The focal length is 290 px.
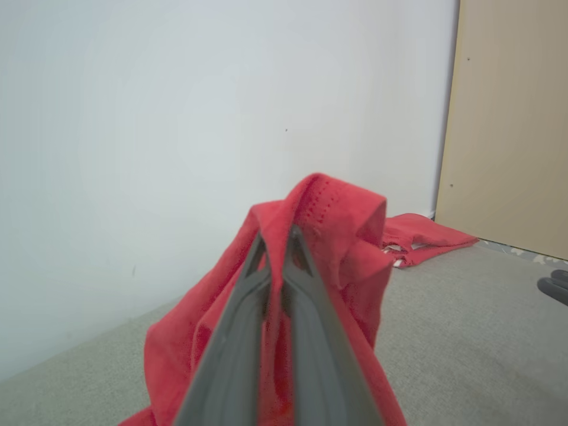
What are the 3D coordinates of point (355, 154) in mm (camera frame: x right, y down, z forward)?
(211, -173, 863)

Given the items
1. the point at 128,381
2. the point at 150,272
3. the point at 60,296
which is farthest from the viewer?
the point at 150,272

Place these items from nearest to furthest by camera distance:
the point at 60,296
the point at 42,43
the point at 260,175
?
the point at 42,43
the point at 60,296
the point at 260,175

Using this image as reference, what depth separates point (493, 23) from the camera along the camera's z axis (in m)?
0.908

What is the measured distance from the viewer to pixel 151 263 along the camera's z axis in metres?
0.519

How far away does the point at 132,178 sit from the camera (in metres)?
0.472

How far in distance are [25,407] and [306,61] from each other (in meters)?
0.748

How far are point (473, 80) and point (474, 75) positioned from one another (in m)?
0.017

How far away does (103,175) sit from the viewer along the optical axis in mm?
442

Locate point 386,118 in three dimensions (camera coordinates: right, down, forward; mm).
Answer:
(323, -301, 933)

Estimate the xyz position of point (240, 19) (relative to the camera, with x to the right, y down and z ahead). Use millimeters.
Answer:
(-84, -369, 550)

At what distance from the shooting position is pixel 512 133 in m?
0.942

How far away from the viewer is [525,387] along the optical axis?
9.90 inches

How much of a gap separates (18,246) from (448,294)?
59.9cm

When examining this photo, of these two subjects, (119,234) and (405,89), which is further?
(405,89)

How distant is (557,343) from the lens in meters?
0.298

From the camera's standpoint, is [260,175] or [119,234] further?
[260,175]

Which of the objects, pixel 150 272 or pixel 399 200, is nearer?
pixel 150 272

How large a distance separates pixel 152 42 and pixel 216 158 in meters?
0.217

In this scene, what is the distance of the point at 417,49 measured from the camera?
977 millimetres

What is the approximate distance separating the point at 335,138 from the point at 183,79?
0.433 m

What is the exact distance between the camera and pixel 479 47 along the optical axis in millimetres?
969

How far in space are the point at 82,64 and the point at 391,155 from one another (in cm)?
88.6
